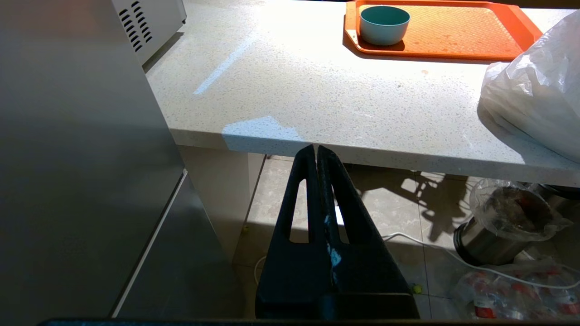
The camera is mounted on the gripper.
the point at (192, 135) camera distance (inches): 17.5
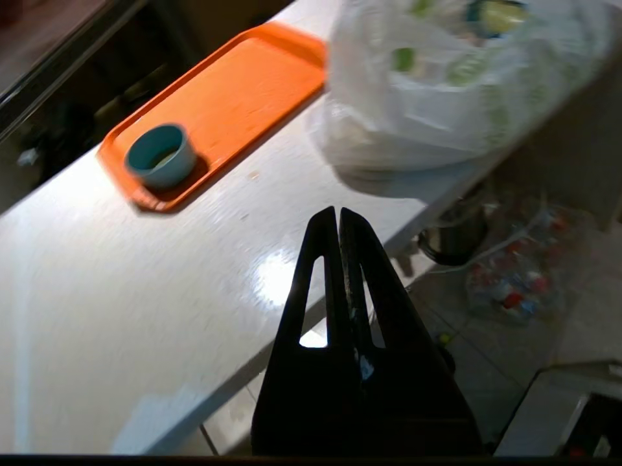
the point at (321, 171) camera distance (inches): 20.5
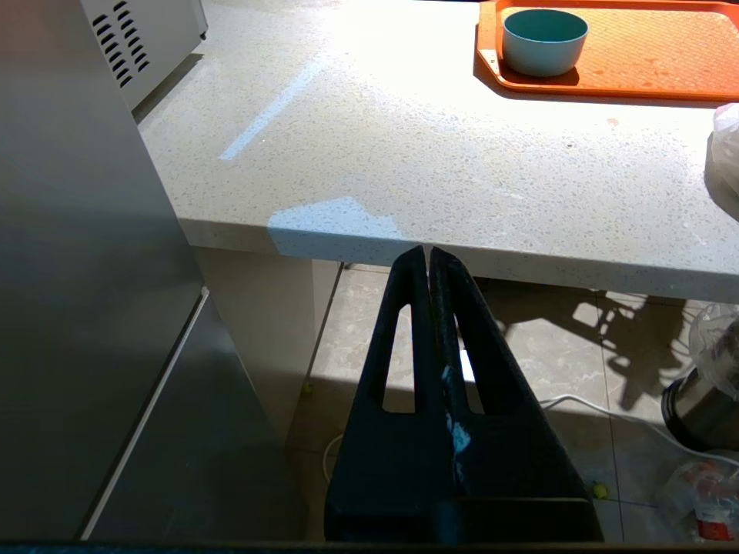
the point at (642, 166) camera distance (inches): 17.9
